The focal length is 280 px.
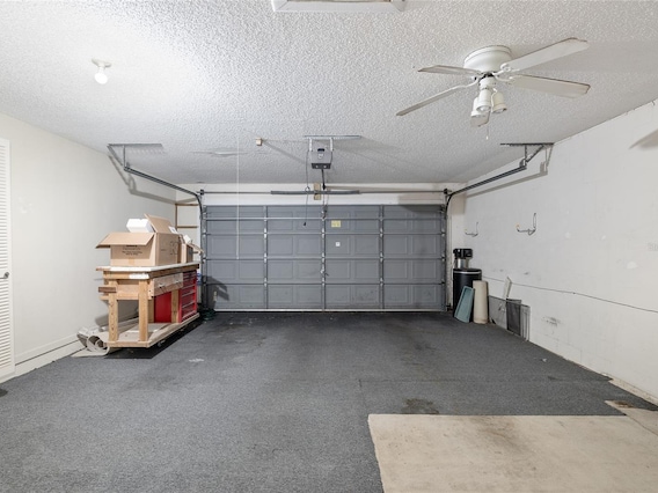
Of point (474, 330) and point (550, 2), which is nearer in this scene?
point (550, 2)

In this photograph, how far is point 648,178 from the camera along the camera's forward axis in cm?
272

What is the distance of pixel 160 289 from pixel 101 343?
1077 millimetres

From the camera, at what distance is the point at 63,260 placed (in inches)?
135

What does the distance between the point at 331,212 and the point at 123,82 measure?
14.0 feet

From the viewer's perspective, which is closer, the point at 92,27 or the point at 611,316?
the point at 92,27

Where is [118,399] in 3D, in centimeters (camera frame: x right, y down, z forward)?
(-191, 139, 245)

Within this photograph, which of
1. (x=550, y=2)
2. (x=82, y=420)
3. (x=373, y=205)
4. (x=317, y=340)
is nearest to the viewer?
(x=550, y=2)

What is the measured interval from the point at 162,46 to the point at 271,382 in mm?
2948

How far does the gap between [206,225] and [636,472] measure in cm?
648

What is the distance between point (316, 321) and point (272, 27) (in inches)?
179

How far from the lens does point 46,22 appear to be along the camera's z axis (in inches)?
61.9

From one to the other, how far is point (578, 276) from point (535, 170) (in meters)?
1.58

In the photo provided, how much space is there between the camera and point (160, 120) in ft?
9.54

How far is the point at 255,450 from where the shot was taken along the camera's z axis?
1.88 m

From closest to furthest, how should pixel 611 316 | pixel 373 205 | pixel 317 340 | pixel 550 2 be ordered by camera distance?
1. pixel 550 2
2. pixel 611 316
3. pixel 317 340
4. pixel 373 205

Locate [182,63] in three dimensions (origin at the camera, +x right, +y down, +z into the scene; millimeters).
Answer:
(-1062, -1324, 1975)

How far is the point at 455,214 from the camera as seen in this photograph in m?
6.18

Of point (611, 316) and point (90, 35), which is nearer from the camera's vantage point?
point (90, 35)

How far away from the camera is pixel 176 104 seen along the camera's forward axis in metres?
2.57

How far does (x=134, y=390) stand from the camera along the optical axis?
8.57 feet

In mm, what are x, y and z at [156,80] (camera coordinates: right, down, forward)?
(-1375, -1323, 2172)

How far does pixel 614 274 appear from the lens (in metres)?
3.01
